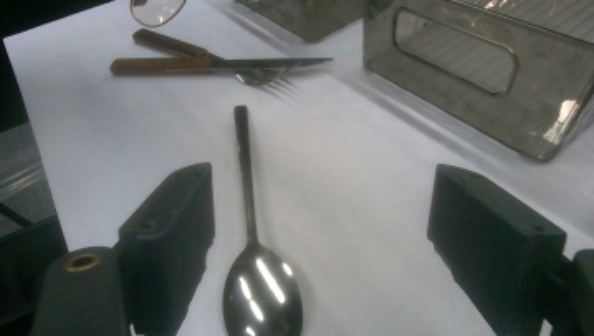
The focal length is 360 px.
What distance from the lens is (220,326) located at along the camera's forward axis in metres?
0.170

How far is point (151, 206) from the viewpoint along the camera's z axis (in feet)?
0.251

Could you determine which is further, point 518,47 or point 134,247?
point 518,47

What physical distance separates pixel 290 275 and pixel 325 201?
53 mm

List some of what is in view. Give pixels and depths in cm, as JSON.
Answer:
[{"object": "brown-handled knife", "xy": [189, 63], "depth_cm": 31.0}, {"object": "spoon", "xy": [258, 280], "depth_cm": 17.2}, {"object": "fork", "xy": [270, 80], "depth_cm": 29.6}]

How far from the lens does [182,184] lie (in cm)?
8.6

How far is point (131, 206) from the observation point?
22.5 cm

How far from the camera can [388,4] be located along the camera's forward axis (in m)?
0.233

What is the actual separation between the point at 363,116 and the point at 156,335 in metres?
0.212

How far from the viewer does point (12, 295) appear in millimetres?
295

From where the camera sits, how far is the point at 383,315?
167 mm

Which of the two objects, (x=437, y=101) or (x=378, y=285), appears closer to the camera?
(x=378, y=285)

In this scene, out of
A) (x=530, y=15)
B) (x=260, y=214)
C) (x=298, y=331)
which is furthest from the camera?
(x=530, y=15)

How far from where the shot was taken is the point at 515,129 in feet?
0.685

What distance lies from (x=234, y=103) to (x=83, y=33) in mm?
241

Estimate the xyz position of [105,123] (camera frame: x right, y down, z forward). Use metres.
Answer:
(-0.155, -0.036, 0.285)

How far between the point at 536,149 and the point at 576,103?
3.5 cm

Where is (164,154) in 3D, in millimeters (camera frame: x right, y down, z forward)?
(-94, -9, 253)
